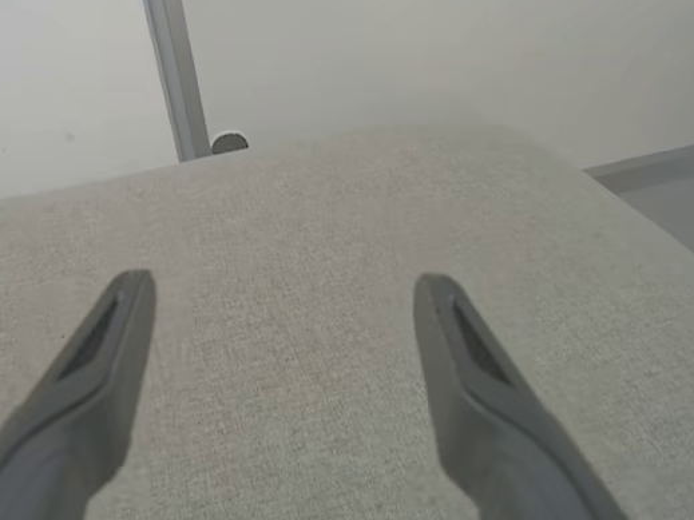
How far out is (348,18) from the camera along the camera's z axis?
703mm

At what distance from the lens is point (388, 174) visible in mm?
431

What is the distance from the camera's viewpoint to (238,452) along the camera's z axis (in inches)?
10.24

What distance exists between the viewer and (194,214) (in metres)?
0.394

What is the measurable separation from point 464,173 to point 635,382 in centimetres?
18.3

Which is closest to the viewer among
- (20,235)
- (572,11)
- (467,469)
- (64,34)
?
(467,469)

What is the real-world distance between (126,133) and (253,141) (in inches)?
6.58

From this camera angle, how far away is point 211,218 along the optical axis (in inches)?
15.36

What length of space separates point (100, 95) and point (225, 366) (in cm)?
40.8

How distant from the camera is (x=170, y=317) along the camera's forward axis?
319 mm

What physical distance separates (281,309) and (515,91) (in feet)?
1.998

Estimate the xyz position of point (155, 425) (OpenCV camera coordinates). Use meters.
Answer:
(-0.077, 0.067, 0.269)

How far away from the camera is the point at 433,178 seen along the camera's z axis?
42.9 cm

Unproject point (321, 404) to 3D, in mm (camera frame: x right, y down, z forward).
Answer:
(-11, 59, 280)

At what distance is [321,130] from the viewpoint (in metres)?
0.771

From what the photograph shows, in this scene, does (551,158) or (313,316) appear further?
(551,158)

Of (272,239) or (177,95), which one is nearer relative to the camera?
(272,239)

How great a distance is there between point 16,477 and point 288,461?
0.638ft

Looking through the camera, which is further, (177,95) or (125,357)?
(177,95)

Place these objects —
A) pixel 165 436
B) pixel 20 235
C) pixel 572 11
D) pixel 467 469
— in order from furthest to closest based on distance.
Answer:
pixel 572 11, pixel 20 235, pixel 165 436, pixel 467 469

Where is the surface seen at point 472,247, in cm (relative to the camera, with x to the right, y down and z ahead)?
(6.6, -0.7, 36.6)

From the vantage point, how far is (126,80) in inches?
23.55

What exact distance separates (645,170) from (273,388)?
0.986 metres
